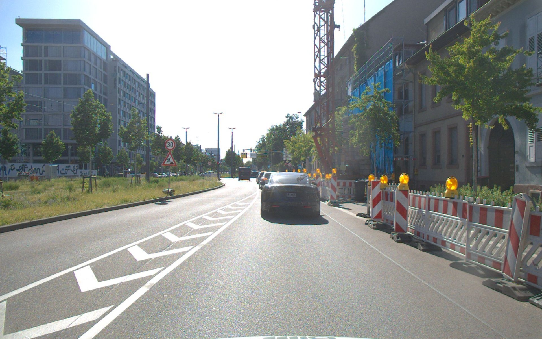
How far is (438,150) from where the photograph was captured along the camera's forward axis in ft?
90.7

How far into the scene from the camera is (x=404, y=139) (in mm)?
33440

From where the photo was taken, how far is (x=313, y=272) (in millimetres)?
7046

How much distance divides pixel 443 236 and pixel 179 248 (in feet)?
16.7

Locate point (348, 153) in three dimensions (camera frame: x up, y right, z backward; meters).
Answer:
(0.84, 5.02, -31.24)

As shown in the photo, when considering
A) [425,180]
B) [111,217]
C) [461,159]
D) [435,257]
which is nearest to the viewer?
[435,257]

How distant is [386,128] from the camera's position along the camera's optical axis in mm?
26665

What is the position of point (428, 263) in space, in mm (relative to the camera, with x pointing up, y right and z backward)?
(-1574, 2605, -7742)

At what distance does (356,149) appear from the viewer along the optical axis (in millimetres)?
31337

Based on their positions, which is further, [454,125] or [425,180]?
[425,180]

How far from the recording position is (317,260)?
7.84 metres

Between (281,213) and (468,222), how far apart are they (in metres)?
7.42

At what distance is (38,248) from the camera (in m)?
8.77

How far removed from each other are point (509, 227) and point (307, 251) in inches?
141

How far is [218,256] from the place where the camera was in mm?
8166

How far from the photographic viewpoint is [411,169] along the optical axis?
3194 centimetres

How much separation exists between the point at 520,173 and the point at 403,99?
49.9 ft

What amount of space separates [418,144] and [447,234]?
23.1 meters

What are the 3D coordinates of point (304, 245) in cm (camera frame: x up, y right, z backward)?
(-156, 61, -947)

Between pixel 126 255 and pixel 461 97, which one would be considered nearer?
pixel 126 255

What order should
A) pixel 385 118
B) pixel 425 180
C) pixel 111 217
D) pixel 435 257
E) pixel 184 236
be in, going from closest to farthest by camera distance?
pixel 435 257, pixel 184 236, pixel 111 217, pixel 385 118, pixel 425 180

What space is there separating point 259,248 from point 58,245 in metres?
3.94

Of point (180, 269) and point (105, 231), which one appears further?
point (105, 231)
